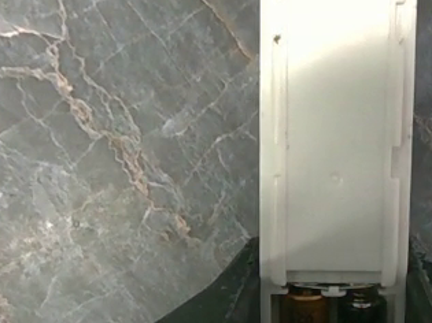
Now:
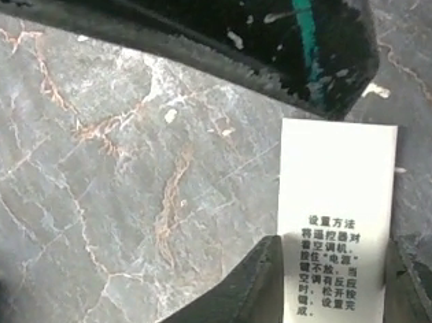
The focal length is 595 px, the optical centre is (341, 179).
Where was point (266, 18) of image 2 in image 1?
moved
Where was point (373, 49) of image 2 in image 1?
moved
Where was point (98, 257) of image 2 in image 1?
out of view
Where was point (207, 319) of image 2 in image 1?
on the gripper
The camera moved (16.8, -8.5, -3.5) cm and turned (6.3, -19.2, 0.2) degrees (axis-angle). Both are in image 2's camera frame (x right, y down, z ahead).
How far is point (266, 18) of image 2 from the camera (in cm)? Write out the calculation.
Same point in image 1: it moved, so can't triangulate
Estimated depth ~ 7.7 cm
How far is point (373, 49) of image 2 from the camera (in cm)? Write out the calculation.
Same point in image 1: it moved, so can't triangulate
Estimated depth ~ 8.6 cm
